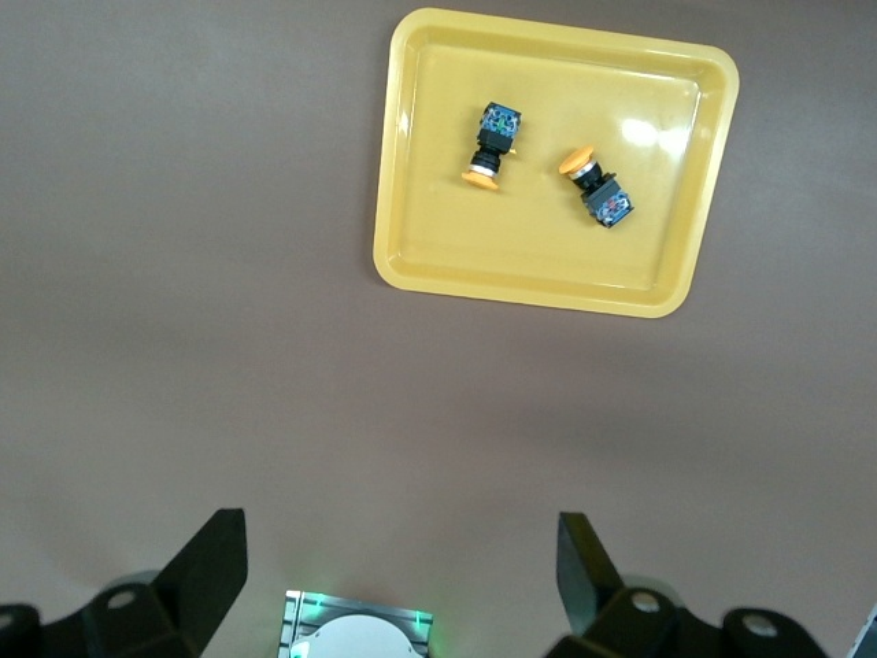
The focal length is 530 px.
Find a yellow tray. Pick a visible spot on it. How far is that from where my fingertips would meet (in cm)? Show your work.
Where the fingertips would meet: pixel (407, 524), depth ≈ 16.4 cm
Yellow tray: pixel (652, 102), depth ≈ 53.2 cm
Ahead = object depth − fingertip depth = 53.2 − 16.4 = 36.8 cm
Right of the fingertips ≈ 22.4 cm
Down from the fingertips ≈ -29.1 cm
Total distance = √(ahead² + right² + down²) = √(36.8² + 22.4² + (-29.1)²) = 52.0 cm
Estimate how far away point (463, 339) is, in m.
0.598
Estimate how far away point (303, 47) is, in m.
0.517
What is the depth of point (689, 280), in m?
0.556
